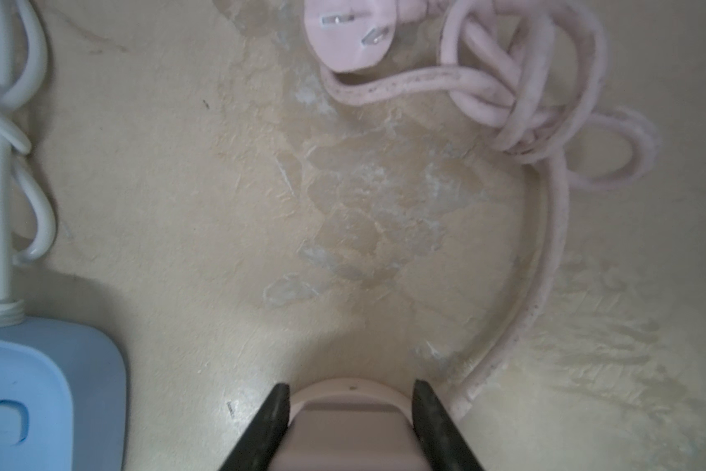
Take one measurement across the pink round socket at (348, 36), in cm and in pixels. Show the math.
True size ≈ 3.4 cm
Opposite edges: (306, 36), (393, 36)
Size in the image = 393 - 306 = 87 px
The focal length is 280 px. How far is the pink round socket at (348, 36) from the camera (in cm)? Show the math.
Depth = focal length × true size / size in the image = 280 × 3.4 / 87 = 10.9 cm
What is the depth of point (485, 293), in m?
0.131
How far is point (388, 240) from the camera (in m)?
0.133
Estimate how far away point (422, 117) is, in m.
0.131
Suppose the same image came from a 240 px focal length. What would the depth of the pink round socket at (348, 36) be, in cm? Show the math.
Depth = focal length × true size / size in the image = 240 × 3.4 / 87 = 9.4 cm
